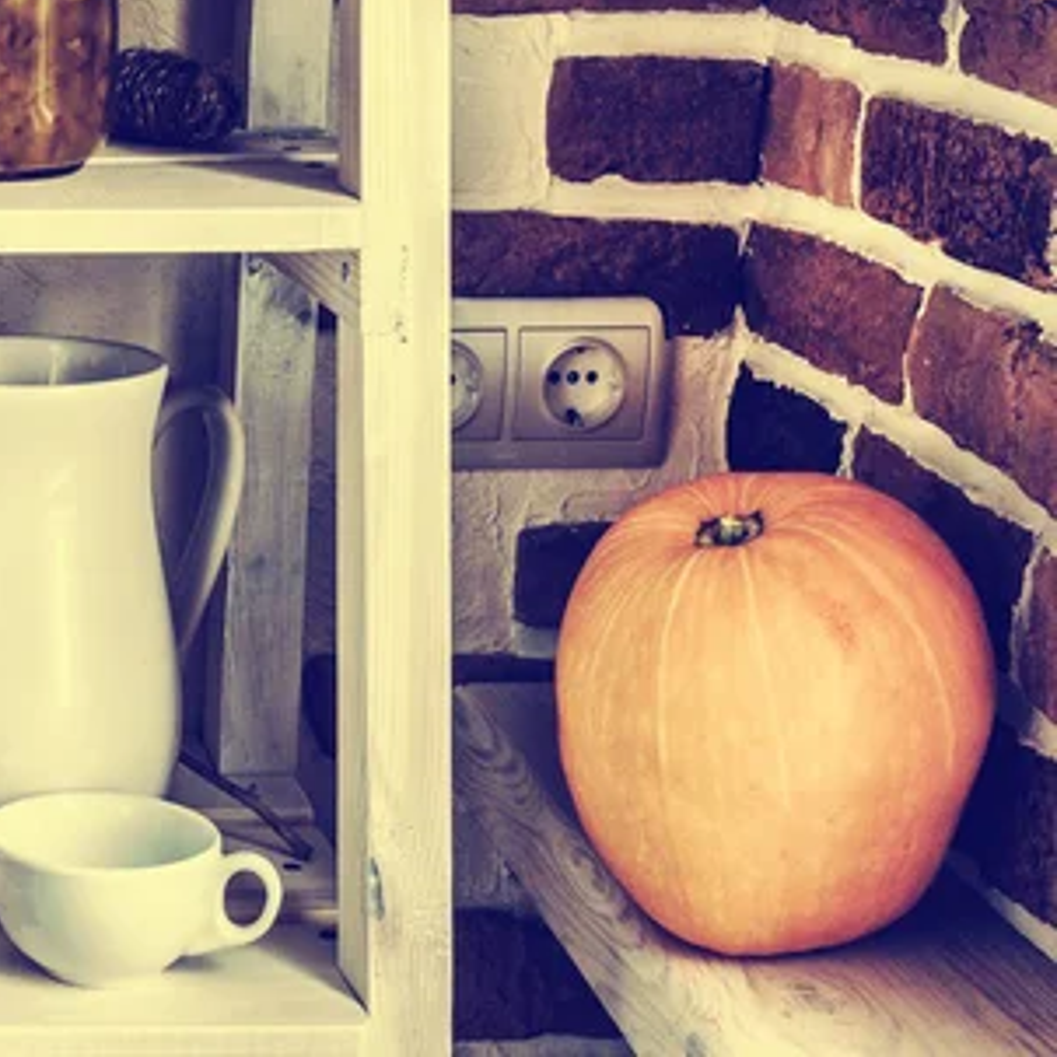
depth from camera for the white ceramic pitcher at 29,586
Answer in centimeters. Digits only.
179.9
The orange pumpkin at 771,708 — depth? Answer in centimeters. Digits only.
166.4
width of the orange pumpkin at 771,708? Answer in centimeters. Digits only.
17.3
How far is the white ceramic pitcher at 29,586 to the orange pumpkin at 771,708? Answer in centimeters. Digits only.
32.3
